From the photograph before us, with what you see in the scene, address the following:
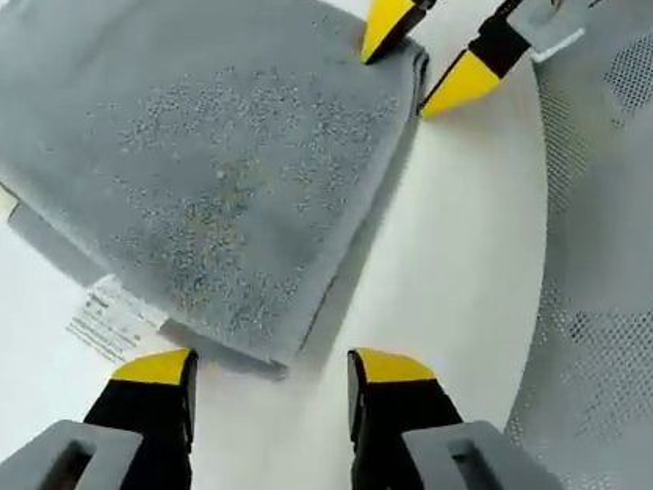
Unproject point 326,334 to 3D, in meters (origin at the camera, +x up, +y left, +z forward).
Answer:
(-0.036, -0.001, 0.133)

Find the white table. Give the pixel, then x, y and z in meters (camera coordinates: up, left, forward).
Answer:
(486, 229), at (0.006, -0.081, 0.154)

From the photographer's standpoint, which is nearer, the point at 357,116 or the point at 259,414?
the point at 259,414

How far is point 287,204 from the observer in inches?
5.27

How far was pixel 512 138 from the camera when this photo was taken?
170mm

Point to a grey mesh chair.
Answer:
(642,276)

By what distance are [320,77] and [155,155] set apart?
88 mm

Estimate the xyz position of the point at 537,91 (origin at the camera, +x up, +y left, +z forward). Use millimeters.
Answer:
(103, -159, 187)

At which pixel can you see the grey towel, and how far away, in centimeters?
(188, 127), 13.0 centimeters

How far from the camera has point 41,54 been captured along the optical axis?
0.12 metres

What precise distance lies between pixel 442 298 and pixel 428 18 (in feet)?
0.61

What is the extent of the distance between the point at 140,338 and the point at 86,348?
2.9 centimetres

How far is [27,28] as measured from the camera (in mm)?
121

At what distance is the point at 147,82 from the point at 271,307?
0.12m

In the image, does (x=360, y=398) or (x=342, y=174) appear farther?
(x=342, y=174)

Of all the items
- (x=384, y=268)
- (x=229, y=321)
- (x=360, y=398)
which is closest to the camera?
(x=360, y=398)

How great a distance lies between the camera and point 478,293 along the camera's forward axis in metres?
0.15

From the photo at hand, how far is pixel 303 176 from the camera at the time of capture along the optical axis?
0.14 m

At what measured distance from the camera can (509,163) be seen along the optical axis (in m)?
0.17

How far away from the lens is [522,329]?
0.15 m
